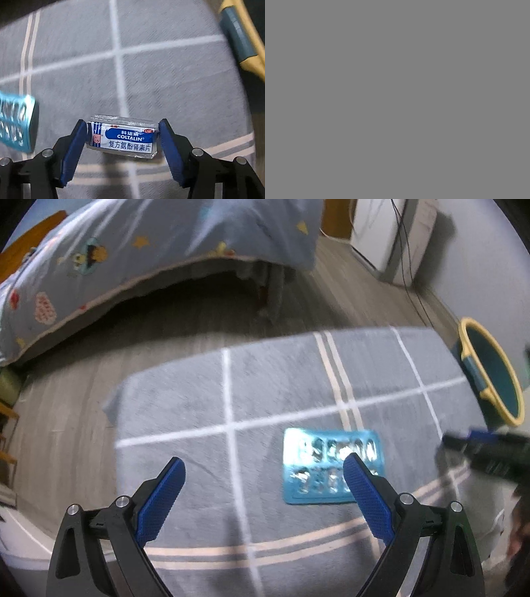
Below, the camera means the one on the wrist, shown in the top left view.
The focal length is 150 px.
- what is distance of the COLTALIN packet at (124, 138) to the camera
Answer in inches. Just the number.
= 4.4
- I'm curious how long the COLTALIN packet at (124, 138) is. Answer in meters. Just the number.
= 0.050
